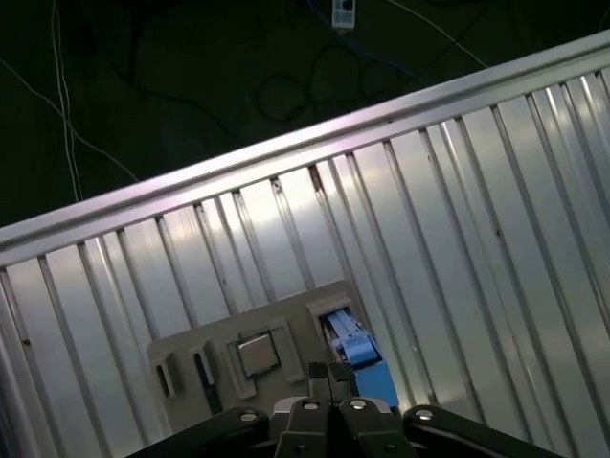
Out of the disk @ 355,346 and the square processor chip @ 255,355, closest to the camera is the disk.
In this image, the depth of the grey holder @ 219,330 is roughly 36.2cm.
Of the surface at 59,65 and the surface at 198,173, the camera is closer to the surface at 198,173.
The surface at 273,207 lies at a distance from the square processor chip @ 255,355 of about 14.3cm.
